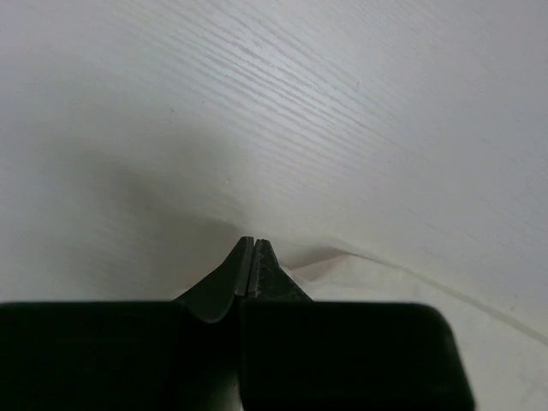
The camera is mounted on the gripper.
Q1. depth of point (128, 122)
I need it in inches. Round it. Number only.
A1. 6

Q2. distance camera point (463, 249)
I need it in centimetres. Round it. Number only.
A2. 20

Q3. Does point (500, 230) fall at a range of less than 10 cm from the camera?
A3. nope

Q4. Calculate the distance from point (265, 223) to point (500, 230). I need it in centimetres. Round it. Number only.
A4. 15

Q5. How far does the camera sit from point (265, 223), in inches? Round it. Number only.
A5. 7

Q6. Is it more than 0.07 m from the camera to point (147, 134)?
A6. yep

